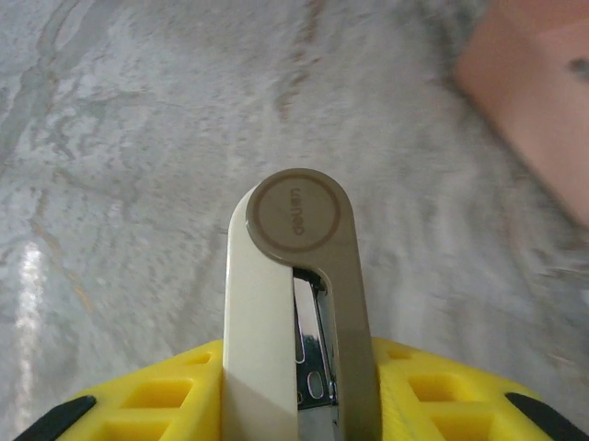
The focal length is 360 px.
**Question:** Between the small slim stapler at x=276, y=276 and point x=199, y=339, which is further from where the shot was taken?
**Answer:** point x=199, y=339

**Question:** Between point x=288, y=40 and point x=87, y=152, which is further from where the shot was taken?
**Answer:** point x=288, y=40

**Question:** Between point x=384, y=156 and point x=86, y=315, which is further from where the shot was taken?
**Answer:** point x=384, y=156

